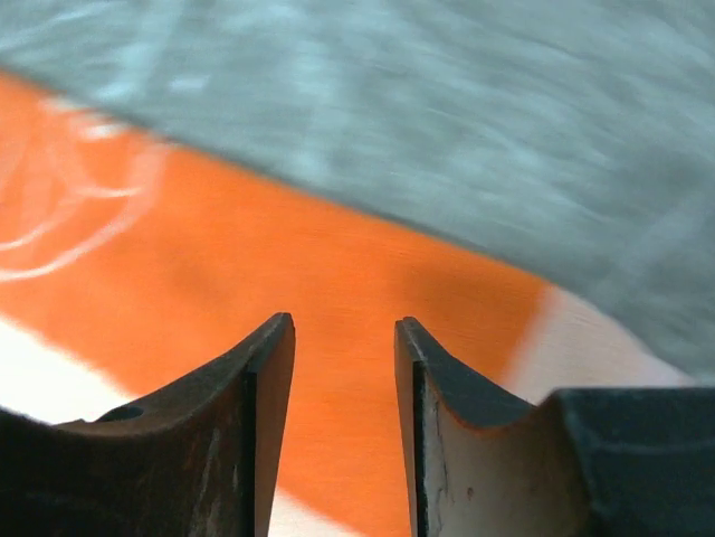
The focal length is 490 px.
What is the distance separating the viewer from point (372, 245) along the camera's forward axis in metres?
0.203

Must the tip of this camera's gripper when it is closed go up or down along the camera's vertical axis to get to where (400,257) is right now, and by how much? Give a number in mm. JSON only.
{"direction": "up", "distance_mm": 22}

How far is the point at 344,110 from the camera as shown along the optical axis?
0.695 feet

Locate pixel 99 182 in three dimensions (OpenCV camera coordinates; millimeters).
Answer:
(-129, -43, 243)

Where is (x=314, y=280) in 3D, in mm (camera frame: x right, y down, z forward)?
(-18, 5, 204)

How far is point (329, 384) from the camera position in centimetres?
19.7

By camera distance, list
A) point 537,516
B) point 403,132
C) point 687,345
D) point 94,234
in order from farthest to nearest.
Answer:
point 94,234, point 403,132, point 687,345, point 537,516

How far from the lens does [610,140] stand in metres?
0.181

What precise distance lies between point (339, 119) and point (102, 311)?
148 mm

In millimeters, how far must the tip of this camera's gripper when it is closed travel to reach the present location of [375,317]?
47

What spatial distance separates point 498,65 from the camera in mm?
194

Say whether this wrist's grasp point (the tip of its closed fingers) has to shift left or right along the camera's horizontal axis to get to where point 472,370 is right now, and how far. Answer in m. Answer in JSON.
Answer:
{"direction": "right", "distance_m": 0.027}

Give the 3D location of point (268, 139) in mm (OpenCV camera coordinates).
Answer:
(-41, -59, 222)

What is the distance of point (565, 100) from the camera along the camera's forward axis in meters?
0.186

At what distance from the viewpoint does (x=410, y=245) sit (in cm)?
20.0

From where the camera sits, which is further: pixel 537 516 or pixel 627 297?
pixel 627 297

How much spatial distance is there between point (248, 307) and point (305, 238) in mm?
38

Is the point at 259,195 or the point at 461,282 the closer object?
the point at 461,282

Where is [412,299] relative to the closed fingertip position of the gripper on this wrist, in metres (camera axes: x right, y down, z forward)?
(0.027, -0.006, 0.045)

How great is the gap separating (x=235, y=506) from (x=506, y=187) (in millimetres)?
154

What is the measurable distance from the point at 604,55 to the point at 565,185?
51mm

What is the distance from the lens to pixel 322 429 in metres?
0.197

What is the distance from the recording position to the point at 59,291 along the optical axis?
24.4 centimetres

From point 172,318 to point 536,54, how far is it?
0.191m

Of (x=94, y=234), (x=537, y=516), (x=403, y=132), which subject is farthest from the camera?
(x=94, y=234)

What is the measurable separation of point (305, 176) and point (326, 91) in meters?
0.039

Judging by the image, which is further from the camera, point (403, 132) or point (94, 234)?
point (94, 234)
